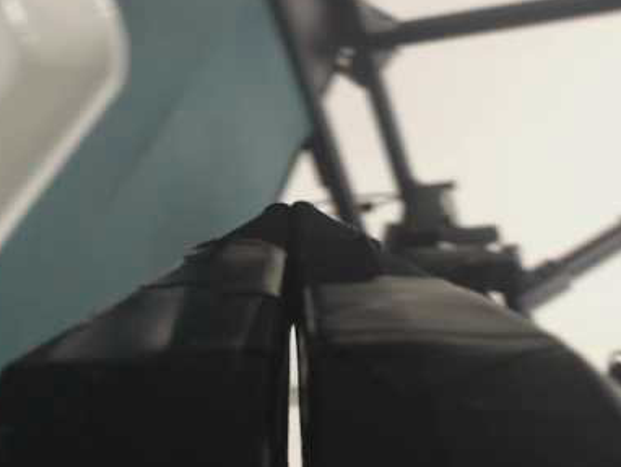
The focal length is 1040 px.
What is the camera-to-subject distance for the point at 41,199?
47.5 cm

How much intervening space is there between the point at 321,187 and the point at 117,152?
1.050 feet

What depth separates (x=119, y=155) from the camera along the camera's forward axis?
0.542m

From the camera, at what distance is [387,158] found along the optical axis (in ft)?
3.292

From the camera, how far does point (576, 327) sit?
1.883 meters

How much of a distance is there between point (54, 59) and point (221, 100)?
202 millimetres

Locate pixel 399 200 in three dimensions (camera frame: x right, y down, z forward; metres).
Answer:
(0.087, -0.032, 1.013)

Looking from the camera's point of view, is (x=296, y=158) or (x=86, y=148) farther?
(x=296, y=158)

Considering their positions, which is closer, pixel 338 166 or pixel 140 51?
pixel 140 51

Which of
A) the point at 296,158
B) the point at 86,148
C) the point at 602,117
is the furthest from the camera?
the point at 602,117

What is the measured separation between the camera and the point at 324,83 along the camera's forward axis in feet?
2.806

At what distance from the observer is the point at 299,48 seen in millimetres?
782

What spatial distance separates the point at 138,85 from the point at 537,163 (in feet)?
3.824

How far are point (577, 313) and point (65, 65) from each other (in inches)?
60.23

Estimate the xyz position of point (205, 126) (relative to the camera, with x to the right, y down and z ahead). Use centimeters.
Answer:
(-6.5, -6.6, 63.8)

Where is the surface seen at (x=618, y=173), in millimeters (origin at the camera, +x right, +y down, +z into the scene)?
(483, -94, 1626)

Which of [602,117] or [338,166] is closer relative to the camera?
[338,166]

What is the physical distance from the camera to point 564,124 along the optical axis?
1587 millimetres

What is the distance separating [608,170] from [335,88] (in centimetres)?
84.0

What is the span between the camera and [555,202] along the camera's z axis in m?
1.677

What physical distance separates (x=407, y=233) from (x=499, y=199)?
0.758m

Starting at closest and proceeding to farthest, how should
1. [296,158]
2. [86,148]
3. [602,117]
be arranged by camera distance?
[86,148]
[296,158]
[602,117]

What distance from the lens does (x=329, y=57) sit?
0.885 m
